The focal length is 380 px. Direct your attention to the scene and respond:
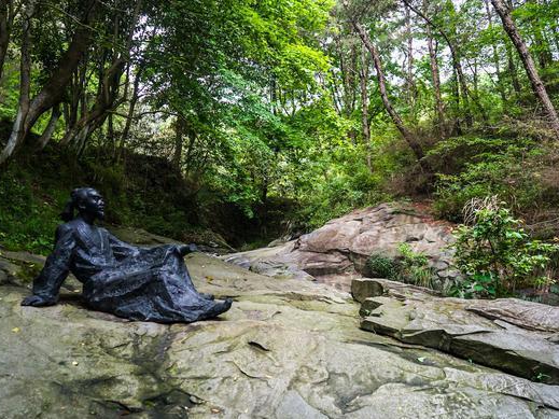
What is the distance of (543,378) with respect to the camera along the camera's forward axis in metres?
3.09

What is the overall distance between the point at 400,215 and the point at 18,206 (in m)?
8.48

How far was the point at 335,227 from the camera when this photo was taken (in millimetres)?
10271

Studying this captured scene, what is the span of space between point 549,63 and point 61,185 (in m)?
15.9

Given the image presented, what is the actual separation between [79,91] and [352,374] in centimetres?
966

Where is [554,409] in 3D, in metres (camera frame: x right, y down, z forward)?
(1.93, 1.41, 2.56)

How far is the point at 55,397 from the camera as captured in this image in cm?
251

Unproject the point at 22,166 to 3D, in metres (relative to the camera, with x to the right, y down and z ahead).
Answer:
(-5.68, -0.96, 8.78)

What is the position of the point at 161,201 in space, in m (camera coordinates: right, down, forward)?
(-4.37, -0.28, 14.39)

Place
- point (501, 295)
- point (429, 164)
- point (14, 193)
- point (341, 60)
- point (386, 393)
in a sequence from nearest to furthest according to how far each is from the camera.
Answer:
point (386, 393), point (501, 295), point (14, 193), point (429, 164), point (341, 60)

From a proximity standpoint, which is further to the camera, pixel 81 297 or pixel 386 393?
pixel 81 297

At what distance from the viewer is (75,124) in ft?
32.0

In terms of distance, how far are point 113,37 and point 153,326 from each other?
21.3 ft

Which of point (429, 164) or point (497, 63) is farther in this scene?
point (497, 63)

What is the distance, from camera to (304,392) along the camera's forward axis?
109 inches

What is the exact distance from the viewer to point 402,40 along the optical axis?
15782 mm

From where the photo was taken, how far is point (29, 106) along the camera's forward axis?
7698 mm

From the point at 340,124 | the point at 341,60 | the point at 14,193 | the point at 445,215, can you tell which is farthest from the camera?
the point at 341,60

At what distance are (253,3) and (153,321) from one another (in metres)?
8.98

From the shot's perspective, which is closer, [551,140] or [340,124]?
[551,140]

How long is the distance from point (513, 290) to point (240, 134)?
755 cm

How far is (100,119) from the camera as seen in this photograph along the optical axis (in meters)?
10.1

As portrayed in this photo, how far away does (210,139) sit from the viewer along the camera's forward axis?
10.2 m
